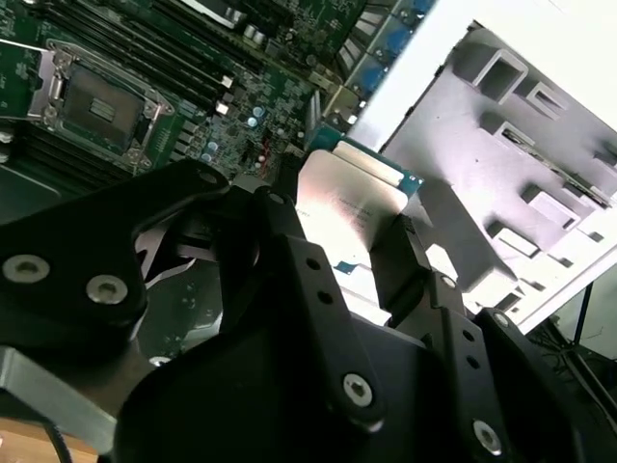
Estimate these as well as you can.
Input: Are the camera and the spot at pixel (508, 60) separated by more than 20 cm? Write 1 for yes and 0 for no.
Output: 1
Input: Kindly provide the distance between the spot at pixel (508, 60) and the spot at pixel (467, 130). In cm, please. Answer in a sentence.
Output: The real-world distance between the spot at pixel (508, 60) and the spot at pixel (467, 130) is approximately 7.2 cm.
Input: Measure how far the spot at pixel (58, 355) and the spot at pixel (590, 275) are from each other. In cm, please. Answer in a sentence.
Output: Taking depth into account, the spot at pixel (58, 355) and the spot at pixel (590, 275) are 51.4 cm apart.
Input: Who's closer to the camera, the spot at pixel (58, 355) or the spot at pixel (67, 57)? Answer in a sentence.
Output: Between the spot at pixel (58, 355) and the spot at pixel (67, 57), the one closer to the camera is the spot at pixel (58, 355).
